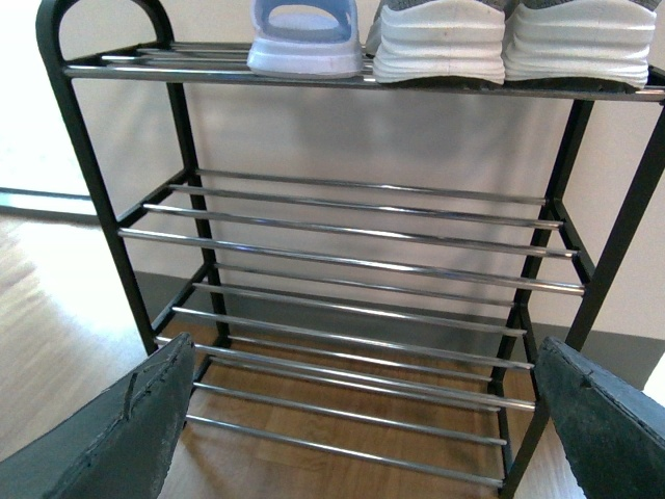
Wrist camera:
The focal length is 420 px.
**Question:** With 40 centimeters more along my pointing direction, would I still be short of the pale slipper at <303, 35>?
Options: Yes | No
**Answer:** No

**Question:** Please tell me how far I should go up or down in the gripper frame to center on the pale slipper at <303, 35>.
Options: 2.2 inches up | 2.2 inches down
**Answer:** 2.2 inches up

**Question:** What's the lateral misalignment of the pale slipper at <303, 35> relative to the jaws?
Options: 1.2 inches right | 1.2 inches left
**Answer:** 1.2 inches left

